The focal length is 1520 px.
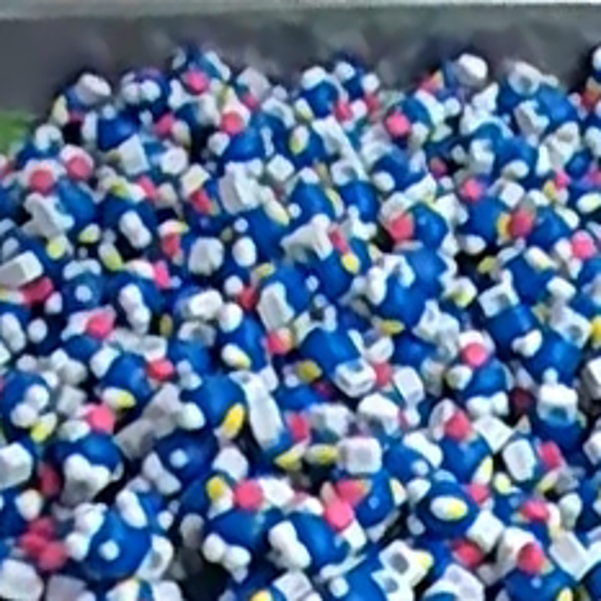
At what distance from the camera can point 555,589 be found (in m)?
0.309

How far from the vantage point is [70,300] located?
1.208ft

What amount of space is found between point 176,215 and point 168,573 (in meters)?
0.101

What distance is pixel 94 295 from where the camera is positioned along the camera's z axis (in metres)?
0.368

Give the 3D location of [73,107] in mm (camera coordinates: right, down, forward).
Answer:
(-64, -55, 437)

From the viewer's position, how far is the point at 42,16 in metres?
0.450

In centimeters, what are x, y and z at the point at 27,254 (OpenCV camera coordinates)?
(-6.7, -1.1, 37.7)

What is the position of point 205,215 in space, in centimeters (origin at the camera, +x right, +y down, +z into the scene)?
(-2.3, -2.1, 37.5)

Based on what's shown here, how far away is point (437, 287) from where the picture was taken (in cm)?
37.9

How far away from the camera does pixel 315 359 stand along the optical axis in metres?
0.357

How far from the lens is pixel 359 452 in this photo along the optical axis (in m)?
0.318

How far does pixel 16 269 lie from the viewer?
1.231 ft

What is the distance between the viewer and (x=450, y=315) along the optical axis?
379 millimetres
